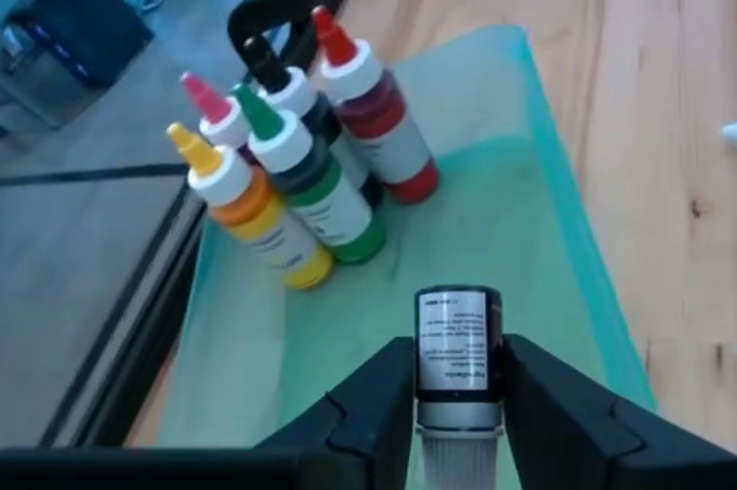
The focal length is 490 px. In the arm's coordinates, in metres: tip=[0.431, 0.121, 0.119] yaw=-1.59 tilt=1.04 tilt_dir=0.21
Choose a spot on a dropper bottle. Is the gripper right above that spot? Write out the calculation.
Dropper bottle: at (229, 182)
Where the gripper would land: (460, 360)
Error right in the image ≈ -0.110 m
Error up in the image ≈ 0.121 m
Image right, in the arm's axes = (cos(yaw), sin(yaw)) = (cos(-1.59), sin(-1.59)) = (-0.019, -1.000)
Image up, in the arm's axes = (-sin(yaw), cos(yaw)) = (1.000, -0.019)
Move = error right * image right + error up * image up = -0.110 * (-0.019, -1.000) + 0.121 * (1.000, -0.019) = (0.123, 0.108) m
Goal = tip + move = (0.431, 0.121) + (0.123, 0.108) = (0.554, 0.229) m
Length of the move = sqrt(0.123^2 + 0.108^2) = 0.164 m
Lined up (within 0.02 m)? 0.164 >= 0.02, so no
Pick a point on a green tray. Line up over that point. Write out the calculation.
Green tray: at (277, 340)
Where the gripper would land: (460, 360)
Error right in the image ≈ -0.139 m
Error up in the image ≈ 0.091 m
Image right, in the arm's axes = (cos(yaw), sin(yaw)) = (cos(-1.59), sin(-1.59)) = (-0.019, -1.000)
Image up, in the arm's axes = (-sin(yaw), cos(yaw)) = (1.000, -0.019)
Move = error right * image right + error up * image up = -0.139 * (-0.019, -1.000) + 0.091 * (1.000, -0.019) = (0.094, 0.137) m
Goal = tip + move = (0.431, 0.121) + (0.094, 0.137) = (0.525, 0.258) m
Length of the move = sqrt(0.094^2 + 0.137^2) = 0.166 m
Lined up already (within 0.02 m)? 0.166 >= 0.02, so no
